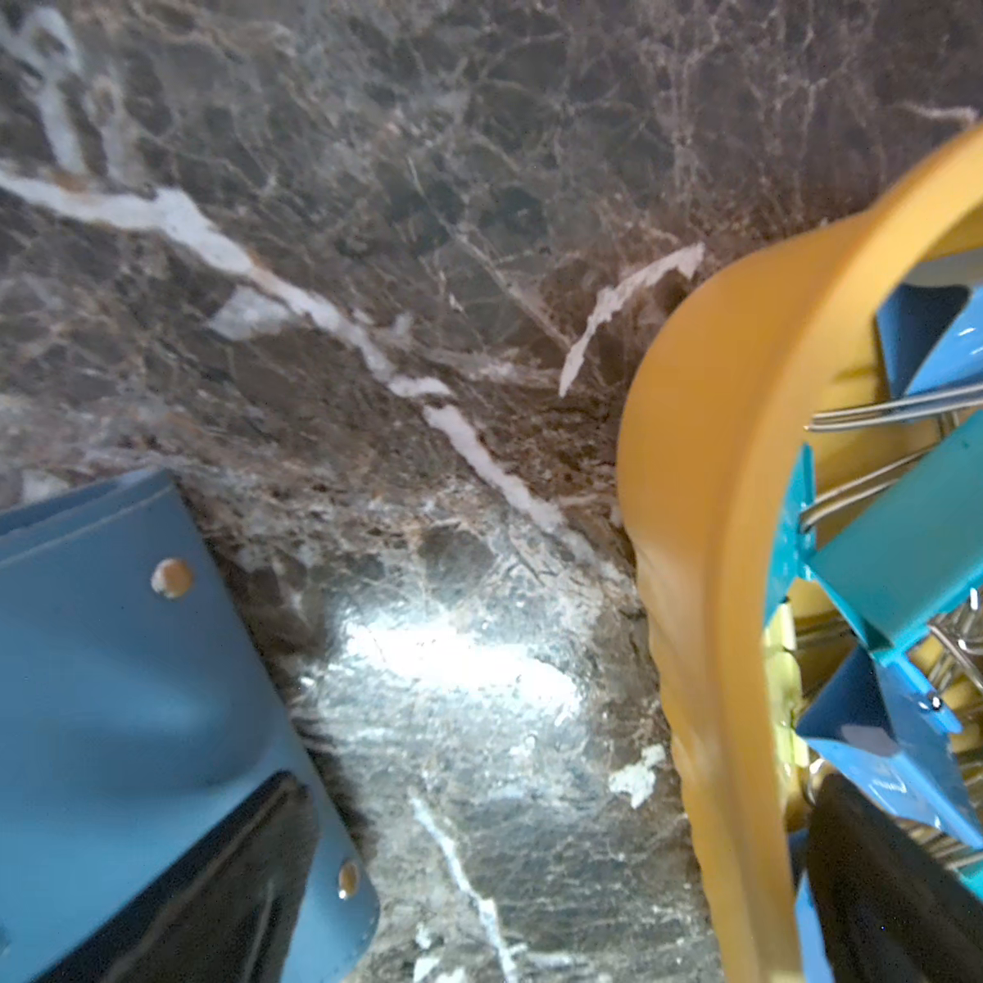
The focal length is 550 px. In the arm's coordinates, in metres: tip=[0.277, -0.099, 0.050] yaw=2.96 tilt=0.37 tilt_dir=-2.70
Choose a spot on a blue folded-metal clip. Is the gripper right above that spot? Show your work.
Blue folded-metal clip: at (980, 496)
Spot straight below the gripper: (513, 672)
Error right in the picture: about 0.095 m
Error up in the picture: about 0.040 m
Picture right, in the arm's axes = (cos(yaw), sin(yaw)) = (cos(2.96), sin(2.96)) = (-0.984, 0.181)
Picture up, in the arm's axes = (-sin(yaw), cos(yaw)) = (-0.181, -0.984)
Move = error right * picture right + error up * picture up = 0.095 * (-0.984, 0.181) + 0.040 * (-0.181, -0.984) = (-0.101, -0.022) m
Target = tip + move = (0.277, -0.099) + (-0.101, -0.022) = (0.176, -0.121) m
Distance to move = sqrt((-0.101)^2 + (-0.022)^2) = 0.103 m
Lined up (within 0.02 m)? 0.103 >= 0.02, so no
